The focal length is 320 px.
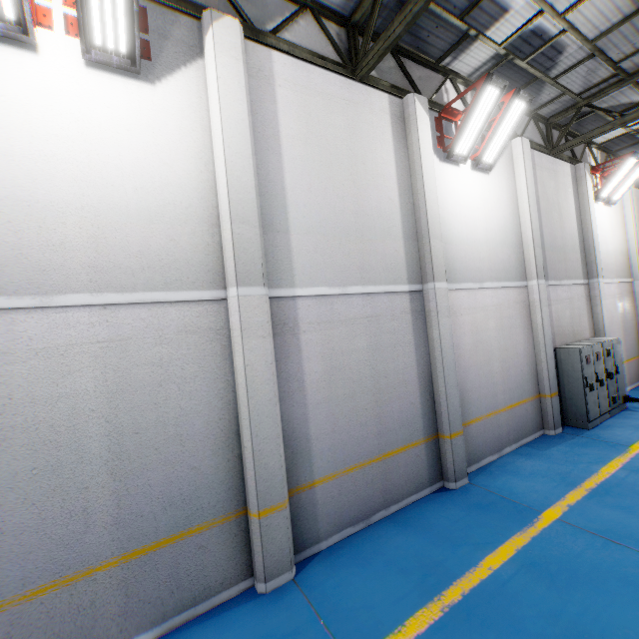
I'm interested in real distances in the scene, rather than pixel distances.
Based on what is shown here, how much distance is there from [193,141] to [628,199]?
644 inches

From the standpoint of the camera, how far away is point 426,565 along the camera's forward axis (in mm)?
4480

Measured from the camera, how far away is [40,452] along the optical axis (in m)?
3.39

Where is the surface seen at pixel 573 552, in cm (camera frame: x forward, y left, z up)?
(445, -354, -325)

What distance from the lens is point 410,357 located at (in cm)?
625

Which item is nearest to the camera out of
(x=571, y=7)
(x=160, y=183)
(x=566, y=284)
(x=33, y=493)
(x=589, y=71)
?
(x=33, y=493)

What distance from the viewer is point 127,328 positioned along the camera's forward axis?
387cm

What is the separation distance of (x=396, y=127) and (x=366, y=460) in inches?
255

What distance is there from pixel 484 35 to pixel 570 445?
9411mm

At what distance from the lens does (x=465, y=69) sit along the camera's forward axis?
7.56 m

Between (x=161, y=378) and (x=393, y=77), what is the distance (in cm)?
724

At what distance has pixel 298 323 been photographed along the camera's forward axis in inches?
199

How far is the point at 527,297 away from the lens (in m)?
8.62

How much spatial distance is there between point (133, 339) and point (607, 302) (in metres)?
14.6

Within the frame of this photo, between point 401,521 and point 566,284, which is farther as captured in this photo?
point 566,284

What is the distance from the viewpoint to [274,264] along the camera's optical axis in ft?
16.1

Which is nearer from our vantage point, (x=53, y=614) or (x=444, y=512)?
(x=53, y=614)

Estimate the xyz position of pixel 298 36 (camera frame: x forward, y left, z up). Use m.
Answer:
(5.48, 0.37, 4.86)

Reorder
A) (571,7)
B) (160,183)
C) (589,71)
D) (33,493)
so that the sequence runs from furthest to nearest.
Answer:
(589,71) → (571,7) → (160,183) → (33,493)

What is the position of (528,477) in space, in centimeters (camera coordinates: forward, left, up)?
(649, -425, -321)

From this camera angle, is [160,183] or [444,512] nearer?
[160,183]

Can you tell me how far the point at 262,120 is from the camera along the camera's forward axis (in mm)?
4973

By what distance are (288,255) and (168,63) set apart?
2984 millimetres
